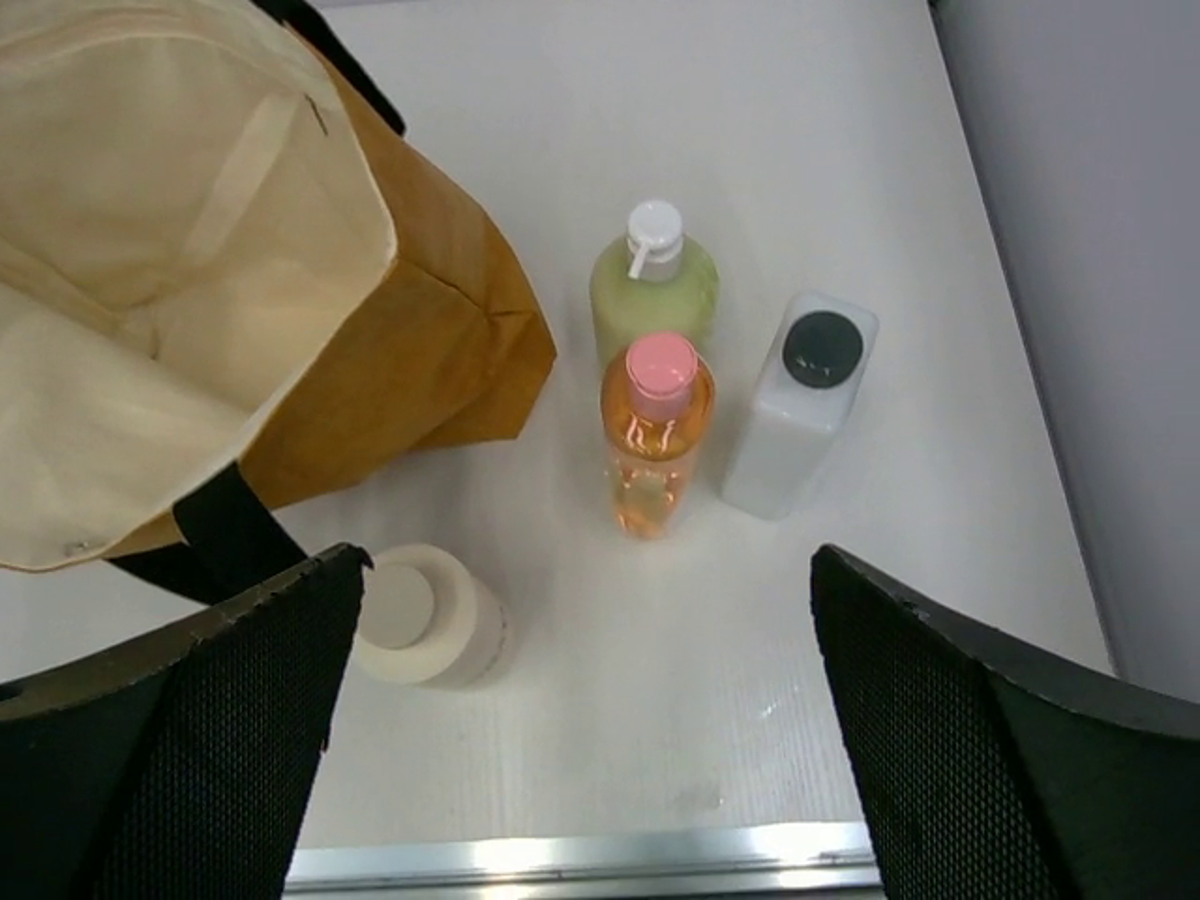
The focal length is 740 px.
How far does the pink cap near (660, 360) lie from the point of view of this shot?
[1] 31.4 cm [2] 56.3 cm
1
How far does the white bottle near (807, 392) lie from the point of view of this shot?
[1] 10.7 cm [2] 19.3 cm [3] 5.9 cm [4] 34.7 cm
4
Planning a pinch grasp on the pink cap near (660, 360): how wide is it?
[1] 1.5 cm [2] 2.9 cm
2
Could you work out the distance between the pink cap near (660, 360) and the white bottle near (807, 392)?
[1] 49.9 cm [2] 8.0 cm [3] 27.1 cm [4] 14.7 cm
2
